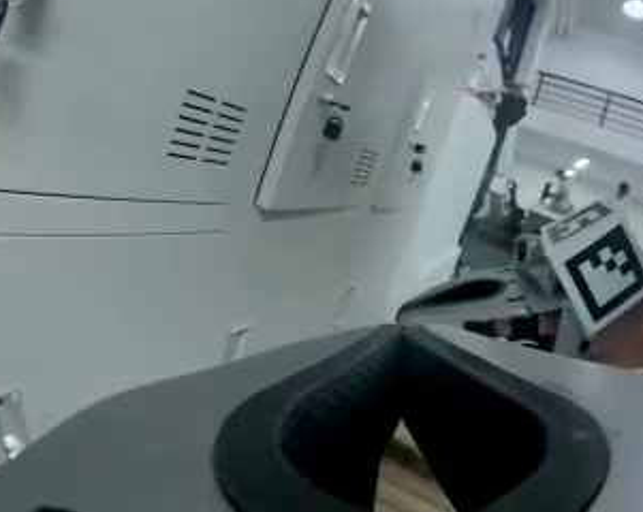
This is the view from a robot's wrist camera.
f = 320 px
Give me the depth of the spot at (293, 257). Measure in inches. 19.2 in
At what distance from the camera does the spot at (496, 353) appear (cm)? 8.7 cm
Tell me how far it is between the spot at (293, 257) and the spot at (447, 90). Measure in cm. 52.8 cm
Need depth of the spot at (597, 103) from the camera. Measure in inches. 158.3 in
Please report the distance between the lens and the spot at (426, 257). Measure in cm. 97.3 cm
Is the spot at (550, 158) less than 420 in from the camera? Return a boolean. True
